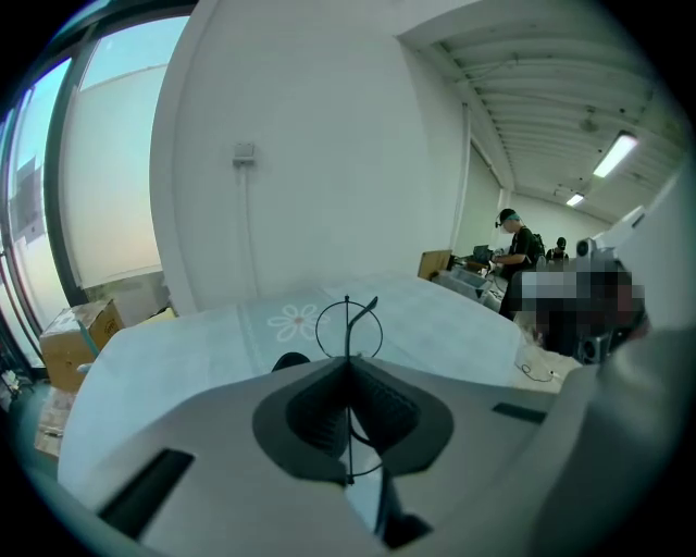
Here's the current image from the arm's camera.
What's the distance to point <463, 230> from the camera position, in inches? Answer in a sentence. Looking through the camera, point <463, 230> is about 84.5 in away.
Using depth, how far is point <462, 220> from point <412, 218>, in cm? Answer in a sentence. Point <412, 218> lies at a distance from point <462, 220> of about 156.7 cm.
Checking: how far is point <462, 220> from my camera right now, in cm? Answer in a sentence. Point <462, 220> is at a depth of 203.4 cm.
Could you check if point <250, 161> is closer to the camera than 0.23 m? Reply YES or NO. NO.
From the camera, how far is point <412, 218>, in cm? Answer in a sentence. The camera is separated from point <412, 218> by 111.4 cm.
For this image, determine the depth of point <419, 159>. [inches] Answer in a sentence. The camera sees point <419, 159> at a depth of 37.8 in.
